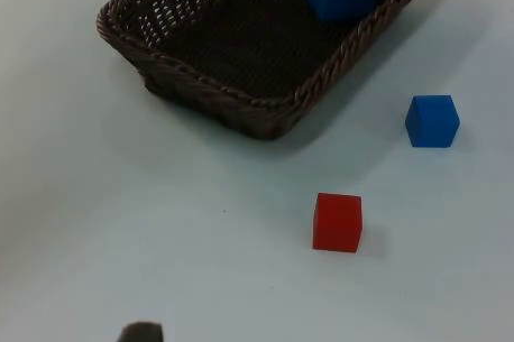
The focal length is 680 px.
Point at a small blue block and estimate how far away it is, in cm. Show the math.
Location: (433, 120)
Edge pixels: (405, 121), (459, 121)
Size in the image = 459 - 405 = 54 px
Real size ≈ 4.1 cm
Depth = focal length × real size / size in the image = 680 × 4.1 / 54 = 51.6 cm
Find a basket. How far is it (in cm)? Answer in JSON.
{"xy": [221, 35], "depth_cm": 61.2}
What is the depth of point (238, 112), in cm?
48.9
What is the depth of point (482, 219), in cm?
48.5
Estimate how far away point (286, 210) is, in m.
0.49
